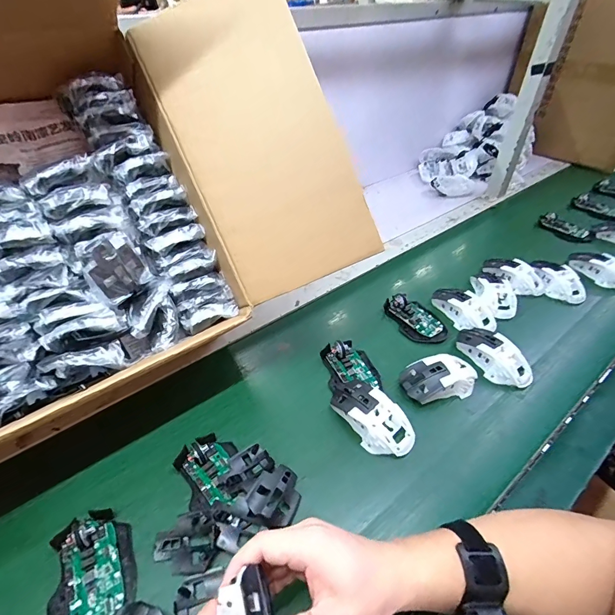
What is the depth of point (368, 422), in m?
0.453
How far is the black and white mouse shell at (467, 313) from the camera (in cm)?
62.4
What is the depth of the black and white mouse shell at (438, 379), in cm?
51.9
